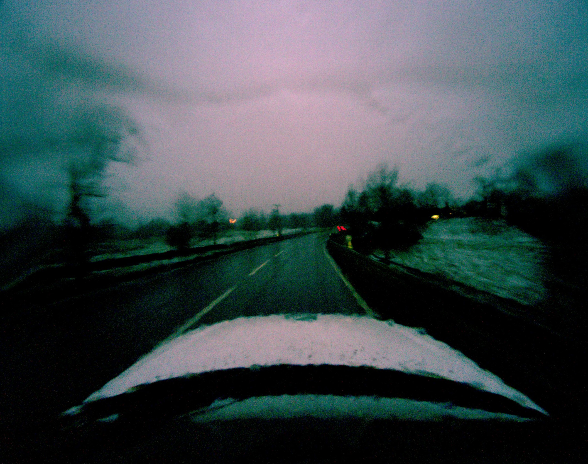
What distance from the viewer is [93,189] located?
80.6ft

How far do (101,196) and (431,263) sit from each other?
3808cm

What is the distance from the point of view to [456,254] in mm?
27505

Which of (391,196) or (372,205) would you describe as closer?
(372,205)

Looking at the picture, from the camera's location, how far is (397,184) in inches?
728

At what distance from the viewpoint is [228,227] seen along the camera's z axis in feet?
183

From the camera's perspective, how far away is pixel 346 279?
705 cm

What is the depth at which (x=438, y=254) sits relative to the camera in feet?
94.6

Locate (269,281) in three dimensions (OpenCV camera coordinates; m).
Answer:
(-0.87, 1.54, 6.70)

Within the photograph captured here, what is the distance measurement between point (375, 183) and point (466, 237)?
37.5 m

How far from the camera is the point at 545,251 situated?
504cm

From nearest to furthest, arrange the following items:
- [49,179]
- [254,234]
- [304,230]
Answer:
1. [49,179]
2. [254,234]
3. [304,230]

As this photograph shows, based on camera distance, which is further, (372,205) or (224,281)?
(372,205)

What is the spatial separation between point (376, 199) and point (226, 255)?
1338 cm

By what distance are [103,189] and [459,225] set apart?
61711mm

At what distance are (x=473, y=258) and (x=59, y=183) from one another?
1699 inches

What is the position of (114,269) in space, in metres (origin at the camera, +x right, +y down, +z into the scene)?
(-5.94, 1.23, 7.11)

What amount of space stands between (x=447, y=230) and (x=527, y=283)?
51.3 meters

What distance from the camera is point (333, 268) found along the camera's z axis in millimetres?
9383

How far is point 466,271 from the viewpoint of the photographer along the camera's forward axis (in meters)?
19.5

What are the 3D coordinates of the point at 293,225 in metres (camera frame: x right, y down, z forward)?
(-1.21, -1.61, 64.20)

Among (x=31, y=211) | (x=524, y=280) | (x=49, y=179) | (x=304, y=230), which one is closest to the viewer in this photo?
(x=524, y=280)

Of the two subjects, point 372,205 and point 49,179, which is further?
point 49,179
